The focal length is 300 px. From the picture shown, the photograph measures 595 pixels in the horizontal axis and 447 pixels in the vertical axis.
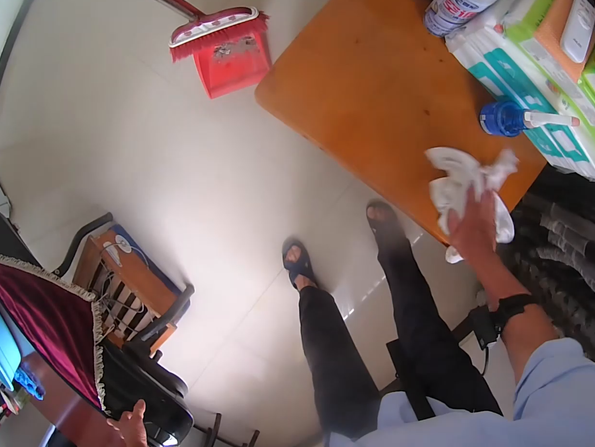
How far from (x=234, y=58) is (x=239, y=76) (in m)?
0.071

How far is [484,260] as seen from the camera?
449 millimetres

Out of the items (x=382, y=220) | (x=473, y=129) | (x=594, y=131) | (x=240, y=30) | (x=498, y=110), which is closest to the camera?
(x=594, y=131)

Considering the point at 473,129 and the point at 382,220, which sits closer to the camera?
the point at 473,129

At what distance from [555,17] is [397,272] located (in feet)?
2.287

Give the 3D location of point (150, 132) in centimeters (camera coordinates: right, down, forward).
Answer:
(-59.5, -34.6, 103.3)

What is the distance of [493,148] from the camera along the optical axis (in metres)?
0.480

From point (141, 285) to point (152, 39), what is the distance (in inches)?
39.18

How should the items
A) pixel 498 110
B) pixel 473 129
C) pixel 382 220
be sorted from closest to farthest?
pixel 498 110 < pixel 473 129 < pixel 382 220

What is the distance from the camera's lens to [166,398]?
0.596 m

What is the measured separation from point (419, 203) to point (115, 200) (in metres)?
1.283

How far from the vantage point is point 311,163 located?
3.211 feet

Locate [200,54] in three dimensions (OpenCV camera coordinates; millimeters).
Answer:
(-346, -549, 833)

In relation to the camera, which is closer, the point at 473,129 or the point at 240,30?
the point at 473,129

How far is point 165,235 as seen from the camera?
114.9 cm

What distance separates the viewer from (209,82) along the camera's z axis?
0.937 metres

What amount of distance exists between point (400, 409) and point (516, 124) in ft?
1.768

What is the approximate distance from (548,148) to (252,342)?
133.3 centimetres

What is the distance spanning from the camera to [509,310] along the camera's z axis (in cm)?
35.3

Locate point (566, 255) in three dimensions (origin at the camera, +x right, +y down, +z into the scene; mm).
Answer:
(613, 84, 471)

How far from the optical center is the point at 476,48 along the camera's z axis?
13.88 inches

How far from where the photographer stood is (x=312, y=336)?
0.797 m

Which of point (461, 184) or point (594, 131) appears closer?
point (594, 131)
